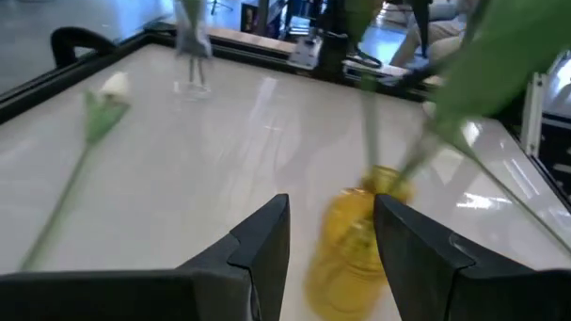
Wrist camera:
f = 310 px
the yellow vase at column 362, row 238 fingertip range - 4 in.
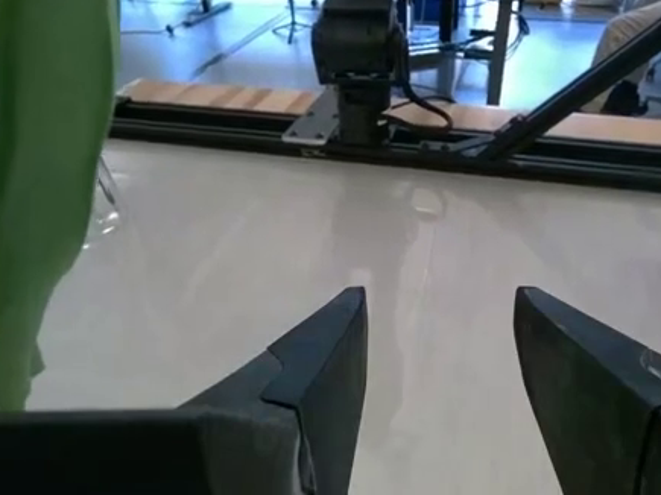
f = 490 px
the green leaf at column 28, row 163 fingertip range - 3 in.
